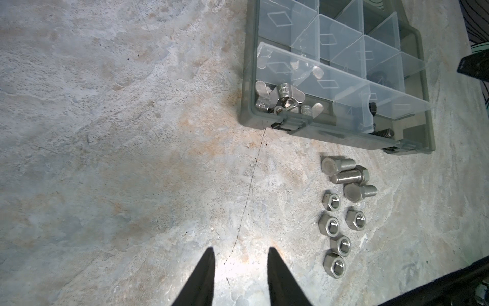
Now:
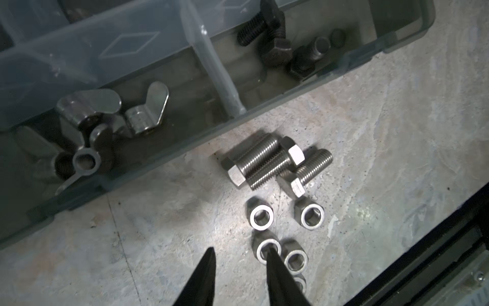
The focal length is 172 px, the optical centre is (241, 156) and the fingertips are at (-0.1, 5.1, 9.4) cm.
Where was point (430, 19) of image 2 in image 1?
[433, 147]
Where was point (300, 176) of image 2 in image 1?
[363, 189]
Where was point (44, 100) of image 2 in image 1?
[279, 79]
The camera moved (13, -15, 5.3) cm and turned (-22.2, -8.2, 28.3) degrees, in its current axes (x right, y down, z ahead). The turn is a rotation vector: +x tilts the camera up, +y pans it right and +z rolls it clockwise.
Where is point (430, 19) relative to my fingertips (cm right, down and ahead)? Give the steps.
Match in image 1: (433, 147)
Lens distortion: small, but non-square pixels can throw off triangulation
Depth by eye ≈ 11.3 cm
Right of the camera ≈ 12.4 cm
Down from the camera ≈ -8.4 cm
Offset = (right, down, depth) − fingertips = (12.4, -8.4, 11.3) − (-0.1, 5.1, 9.4) = (12.5, -13.5, 1.9) cm
Between the fingers? no
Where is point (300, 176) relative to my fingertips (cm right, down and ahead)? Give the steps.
Match in image 1: (363, 189)
Lens distortion: small
With the camera's turn undone = (363, 189) rotated by (22.2, 8.2, -28.3) degrees = (399, 41)
Disparity in y = 41 − 176 = -135 px
Pixels from centre = 41 − 156 = -115 px
Depth = (focal length × move down − pixels from centre × move ahead) ÷ disparity = (172 × (-15) − (-115) × 5.3) ÷ (-135) = (-2580 − (-609.5)) ÷ (-135) = -1970.5 ÷ (-135) = 14.6 cm
Right of the camera = (x − centre x) × depth ÷ focal length = (300 − 241) × 14.6 ÷ 172 = 5.0 cm
Down from the camera = (y − centre y) × depth ÷ focal length = (176 − 156) × 14.6 ÷ 172 = 1.7 cm
Offset = (right, down, depth) − fingertips = (5.0, 1.7, 14.6) − (-0.1, 5.1, 9.4) = (5.1, -3.4, 5.2) cm
Between the fingers? no
